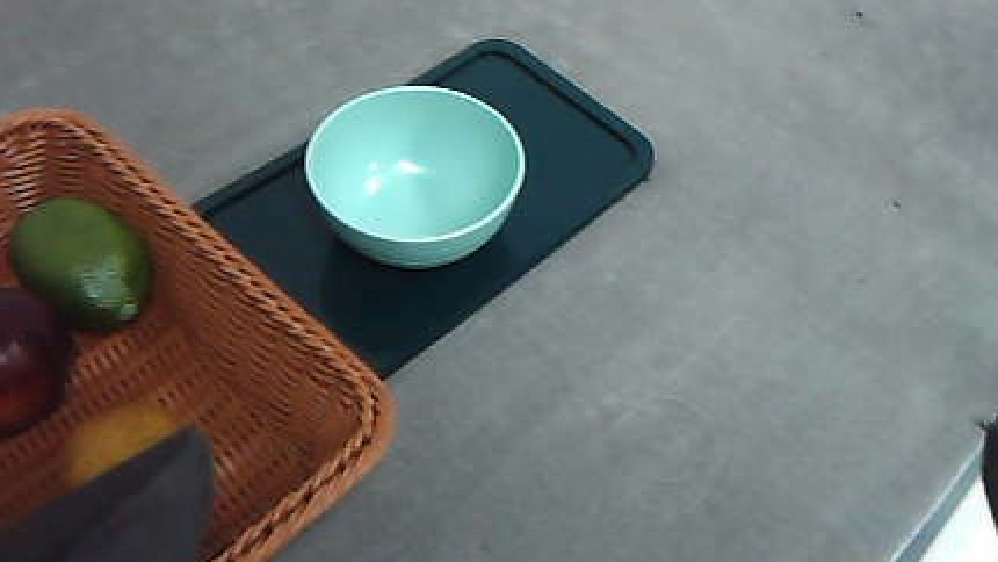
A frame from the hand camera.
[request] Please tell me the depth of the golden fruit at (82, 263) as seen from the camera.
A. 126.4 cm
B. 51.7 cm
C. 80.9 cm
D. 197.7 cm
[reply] B
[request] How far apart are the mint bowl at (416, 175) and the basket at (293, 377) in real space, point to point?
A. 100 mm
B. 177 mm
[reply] B
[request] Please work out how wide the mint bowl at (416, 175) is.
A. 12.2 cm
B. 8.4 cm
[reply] A
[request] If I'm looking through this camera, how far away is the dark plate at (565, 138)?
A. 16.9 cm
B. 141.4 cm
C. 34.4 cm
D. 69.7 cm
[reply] D
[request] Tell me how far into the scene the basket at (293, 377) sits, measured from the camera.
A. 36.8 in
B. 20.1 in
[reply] B
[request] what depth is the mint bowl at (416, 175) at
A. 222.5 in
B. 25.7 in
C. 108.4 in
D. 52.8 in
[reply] B
